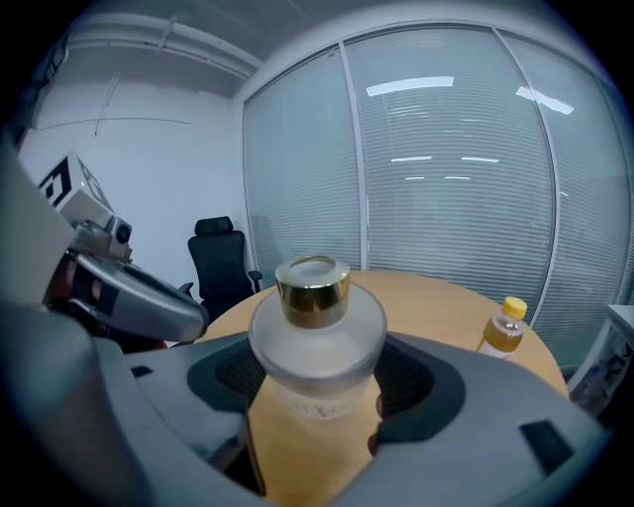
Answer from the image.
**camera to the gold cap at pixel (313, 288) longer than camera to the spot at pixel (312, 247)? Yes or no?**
No.

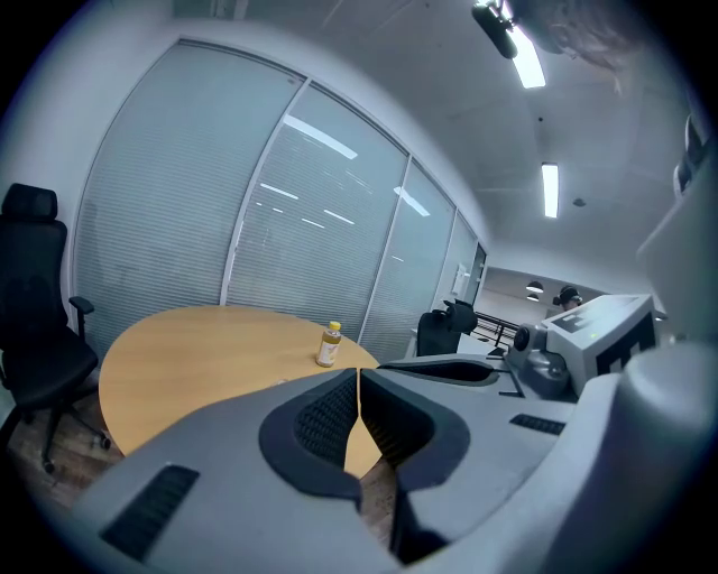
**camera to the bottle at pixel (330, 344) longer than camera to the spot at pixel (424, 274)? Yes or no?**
No.

